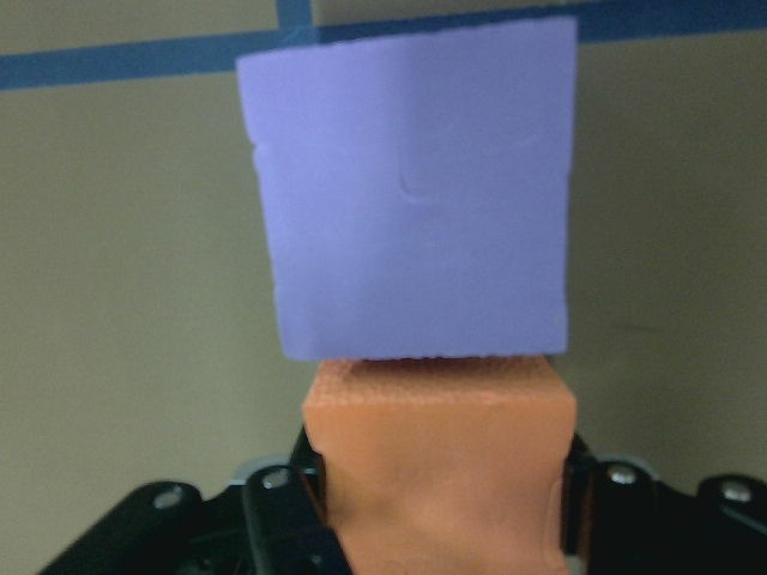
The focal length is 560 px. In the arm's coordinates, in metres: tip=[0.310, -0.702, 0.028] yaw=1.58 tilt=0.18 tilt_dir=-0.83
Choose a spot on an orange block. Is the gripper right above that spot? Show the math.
Orange block: at (444, 452)
Going straight down, the gripper lands at: (433, 421)
Error right in the image ≈ 0.005 m
Error up in the image ≈ 0.014 m, ignoring height (the point only appears below the landing spot because of the viewpoint)
Image right, in the arm's axes = (cos(yaw), sin(yaw)) = (cos(1.58), sin(1.58)) = (-0.009, 1.000)
Image up, in the arm's axes = (-sin(yaw), cos(yaw)) = (-1.000, -0.009)
Move = error right × image right + error up × image up = 0.005 × (-0.009, 1.000) + 0.014 × (-1.000, -0.009) = (-0.014, 0.005) m
New position = tip + move = (0.310, -0.702) + (-0.014, 0.005) = (0.296, -0.697) m
Distance to move = √((-0.014)² + 0.005²) = 0.015 m
Lined up (within 0.02 m)? 0.015 < 0.02, so yes
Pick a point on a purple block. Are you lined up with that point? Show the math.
Purple block: at (414, 152)
Going straight down, the gripper lands at: (433, 421)
Error right in the image ≈ -0.001 m
Error up in the image ≈ 0.078 m
Image right, in the arm's axes = (cos(yaw), sin(yaw)) = (cos(1.58), sin(1.58)) = (-0.009, 1.000)
Image up, in the arm's axes = (-sin(yaw), cos(yaw)) = (-1.000, -0.009)
Move = error right × image right + error up × image up = -0.001 × (-0.009, 1.000) + 0.078 × (-1.000, -0.009) = (-0.078, -0.002) m
New position = tip + move = (0.310, -0.702) + (-0.078, -0.002) = (0.232, -0.704) m
Distance to move = √((-0.078)² + (-0.002)²) = 0.078 m
Lined up (within 0.02 m)? 0.078 ≥ 0.02, so no
